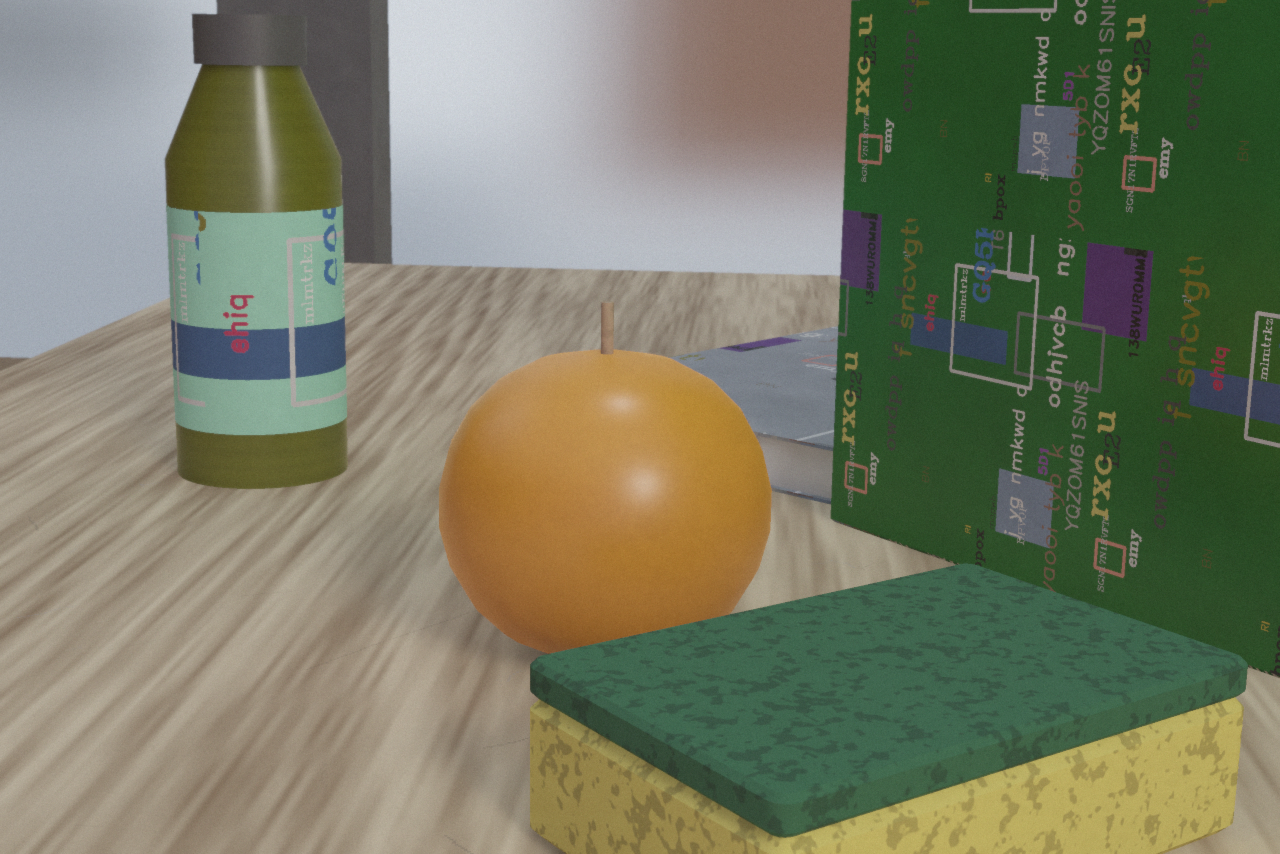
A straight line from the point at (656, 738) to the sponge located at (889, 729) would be three centimetres long.
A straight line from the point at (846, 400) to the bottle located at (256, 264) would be sixteen centimetres long.
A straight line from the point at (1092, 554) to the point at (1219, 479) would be four centimetres long.
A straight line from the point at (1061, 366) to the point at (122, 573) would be twenty-two centimetres long.
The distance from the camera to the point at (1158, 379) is thirty-six centimetres.
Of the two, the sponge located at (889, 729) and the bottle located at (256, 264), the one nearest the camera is the sponge.
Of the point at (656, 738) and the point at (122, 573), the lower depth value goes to the point at (656, 738).
